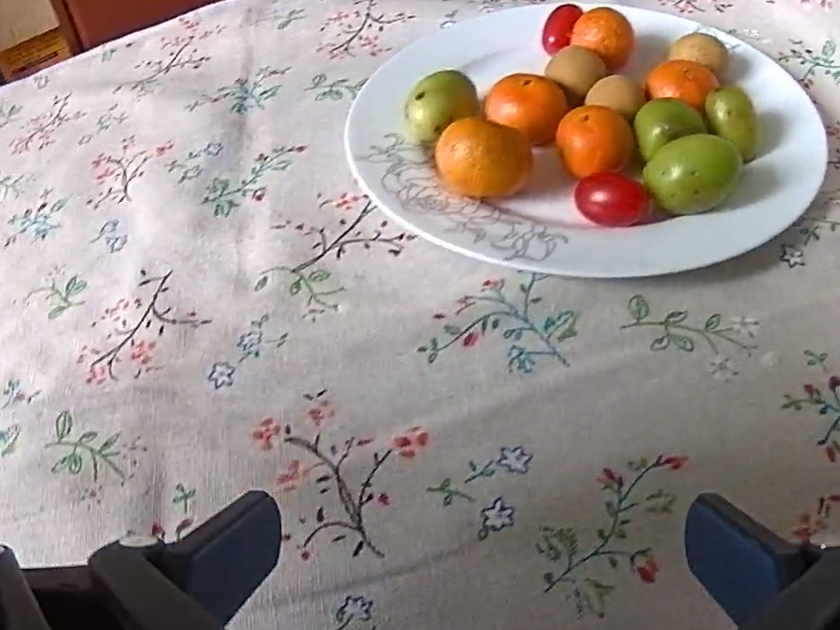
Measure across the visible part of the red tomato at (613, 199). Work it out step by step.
True span ~ 2.6 cm
Edges: (575, 199), (648, 199)
Apparent span = 648 - 575 = 73 px
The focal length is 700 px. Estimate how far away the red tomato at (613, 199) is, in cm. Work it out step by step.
Depth = focal length * true span / apparent span = 700 * 2.6 / 73 = 24.9 cm
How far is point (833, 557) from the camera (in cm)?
8.2
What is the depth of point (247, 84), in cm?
35.5
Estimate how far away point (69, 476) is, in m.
0.204
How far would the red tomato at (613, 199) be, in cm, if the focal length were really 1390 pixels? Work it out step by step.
Depth = focal length * true span / apparent span = 1390 * 2.6 / 73 = 49.5 cm
